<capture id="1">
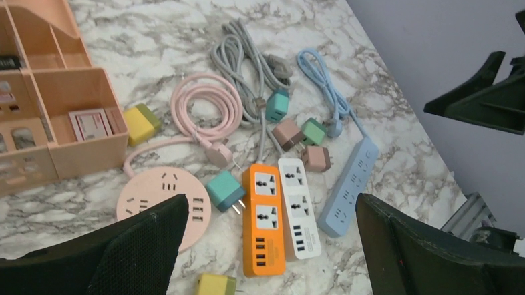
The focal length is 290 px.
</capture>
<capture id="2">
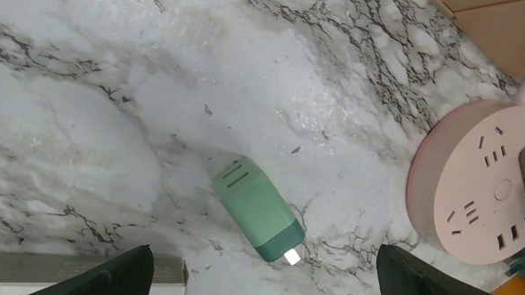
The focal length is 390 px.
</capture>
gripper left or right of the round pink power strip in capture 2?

left

